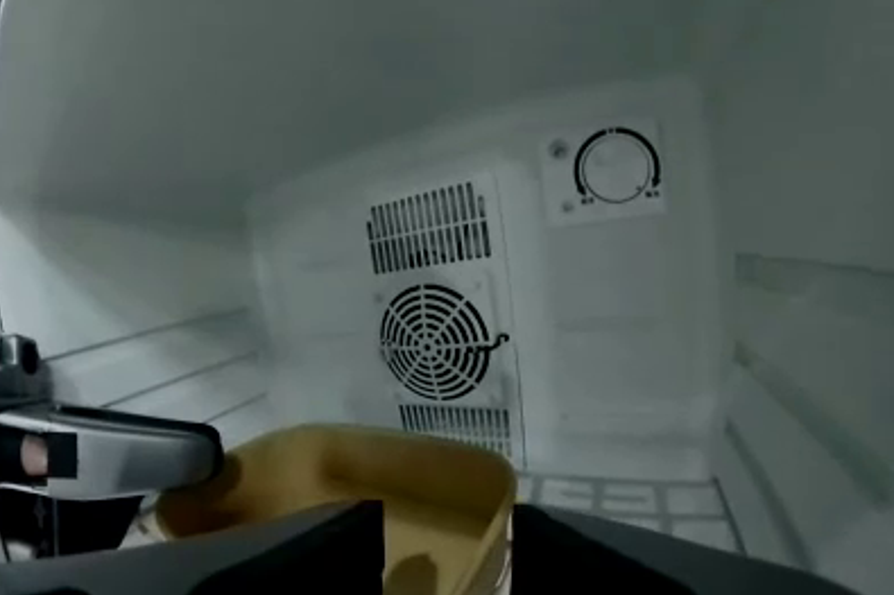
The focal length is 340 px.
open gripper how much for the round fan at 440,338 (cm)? It's about 8.4 centimeters across.
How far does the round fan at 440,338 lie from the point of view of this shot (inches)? Depth: 8.6 inches.
